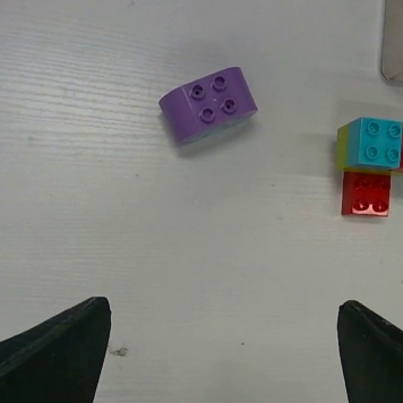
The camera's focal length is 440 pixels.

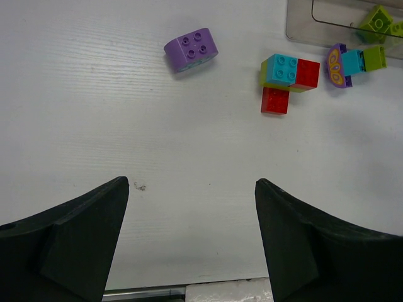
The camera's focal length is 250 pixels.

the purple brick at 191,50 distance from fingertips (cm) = 19.8
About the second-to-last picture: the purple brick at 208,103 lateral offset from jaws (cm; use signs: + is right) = -1.4
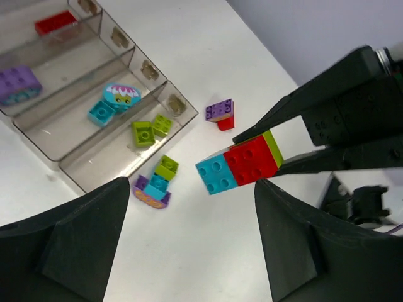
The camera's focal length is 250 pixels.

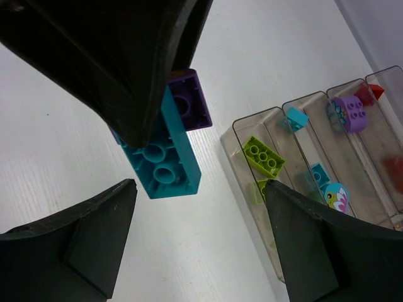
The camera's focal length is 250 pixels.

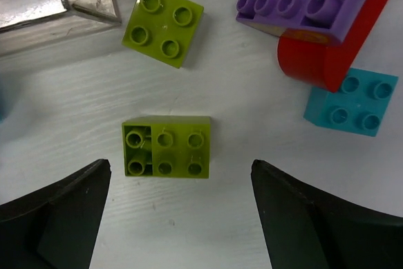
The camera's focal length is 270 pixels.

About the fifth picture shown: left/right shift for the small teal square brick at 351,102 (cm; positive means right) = +8.6
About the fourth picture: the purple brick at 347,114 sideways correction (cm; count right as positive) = +22.8
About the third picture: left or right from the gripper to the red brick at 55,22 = left
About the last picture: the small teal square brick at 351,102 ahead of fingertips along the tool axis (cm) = 1.8
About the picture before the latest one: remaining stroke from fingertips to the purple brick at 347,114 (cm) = 21.1
